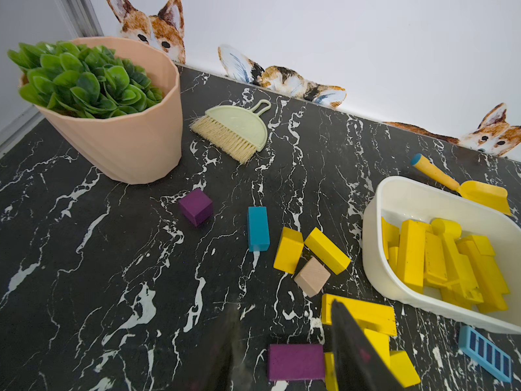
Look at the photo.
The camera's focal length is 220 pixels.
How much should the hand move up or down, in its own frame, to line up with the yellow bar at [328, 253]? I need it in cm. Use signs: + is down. +10.7
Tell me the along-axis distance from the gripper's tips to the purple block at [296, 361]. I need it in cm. 6.3
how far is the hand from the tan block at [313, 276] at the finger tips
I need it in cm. 17.3
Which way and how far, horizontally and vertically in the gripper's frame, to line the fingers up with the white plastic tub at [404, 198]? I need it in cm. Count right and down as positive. (+18.8, +7.9)
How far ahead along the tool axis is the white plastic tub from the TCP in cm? 24.1
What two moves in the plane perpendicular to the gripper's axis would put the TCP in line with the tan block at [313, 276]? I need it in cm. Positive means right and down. (+3.2, +11.4)
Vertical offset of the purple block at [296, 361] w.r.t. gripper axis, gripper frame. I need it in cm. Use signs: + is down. +16.0
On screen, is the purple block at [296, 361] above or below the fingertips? below
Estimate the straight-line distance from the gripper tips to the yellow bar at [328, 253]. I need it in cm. 19.6
